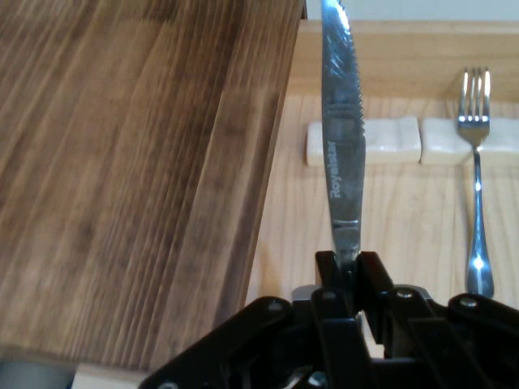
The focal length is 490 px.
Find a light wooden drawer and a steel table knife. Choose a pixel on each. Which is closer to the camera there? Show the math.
Light wooden drawer: at (405, 49), depth ~ 45.7 cm
Steel table knife: at (342, 137), depth ~ 16.8 cm
Compare the depths: 16.8 < 45.7
Closer: steel table knife
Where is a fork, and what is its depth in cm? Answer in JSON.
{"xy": [477, 163], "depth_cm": 45.1}
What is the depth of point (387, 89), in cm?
50.4
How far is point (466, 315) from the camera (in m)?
0.129
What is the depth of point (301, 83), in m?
0.522
